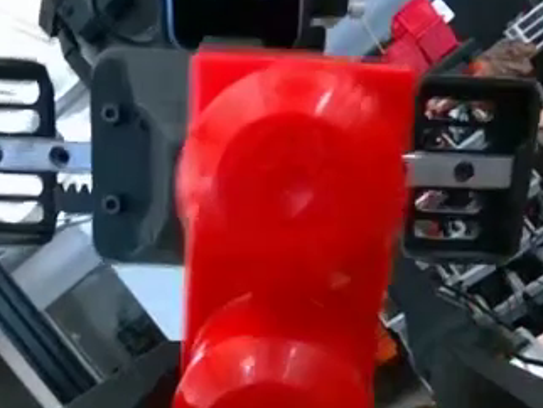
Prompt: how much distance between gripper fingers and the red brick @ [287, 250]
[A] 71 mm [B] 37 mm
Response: [B]

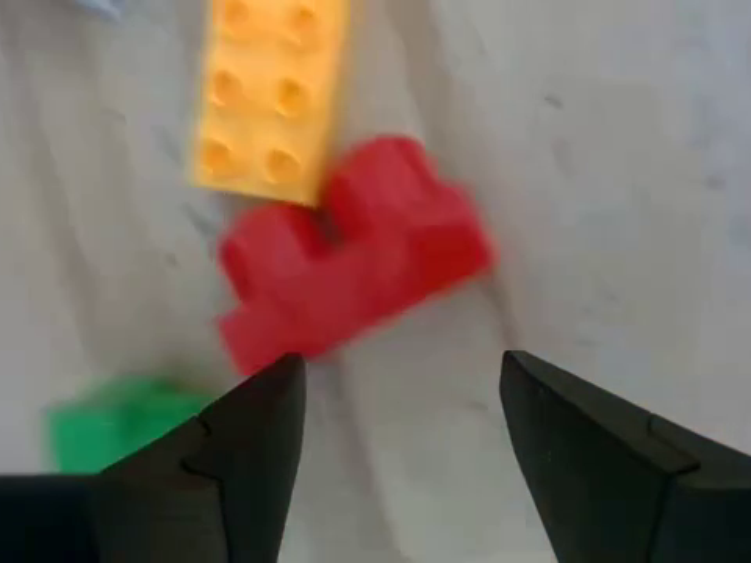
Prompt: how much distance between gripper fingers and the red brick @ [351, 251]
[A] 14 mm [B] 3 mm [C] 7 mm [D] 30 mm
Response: [D]

